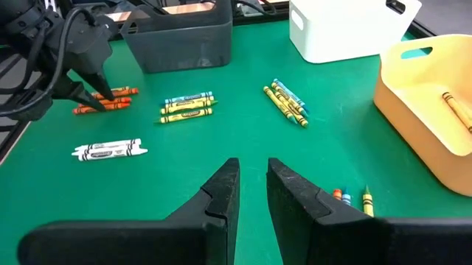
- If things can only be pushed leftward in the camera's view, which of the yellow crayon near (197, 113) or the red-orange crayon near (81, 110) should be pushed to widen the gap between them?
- the red-orange crayon
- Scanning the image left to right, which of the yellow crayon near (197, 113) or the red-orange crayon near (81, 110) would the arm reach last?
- the yellow crayon
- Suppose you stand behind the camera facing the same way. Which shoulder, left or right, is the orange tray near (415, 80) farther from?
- left
